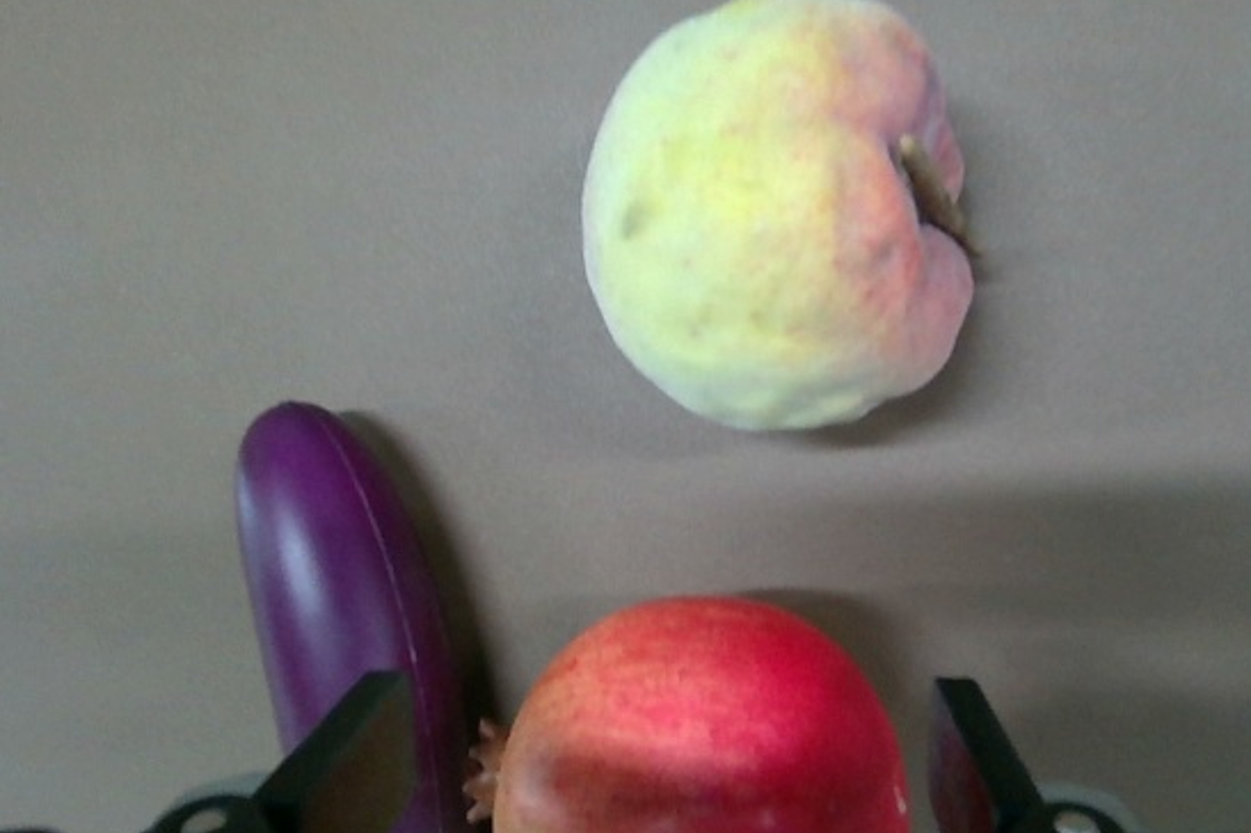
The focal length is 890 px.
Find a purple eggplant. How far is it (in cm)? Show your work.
Location: (344, 593)
Edge pixels: (268, 685), (449, 645)
Apparent span = √((449 − 268)² + (685 − 645)²) = 185 px
Physical span ≈ 4.1 cm
Depth = focal length × physical span / apparent span = 890 × 4.1 / 185 = 19.7 cm
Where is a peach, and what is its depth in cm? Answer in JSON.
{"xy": [781, 250], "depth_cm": 13.6}
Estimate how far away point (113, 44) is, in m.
0.248
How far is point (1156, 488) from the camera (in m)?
0.194
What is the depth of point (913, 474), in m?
0.204
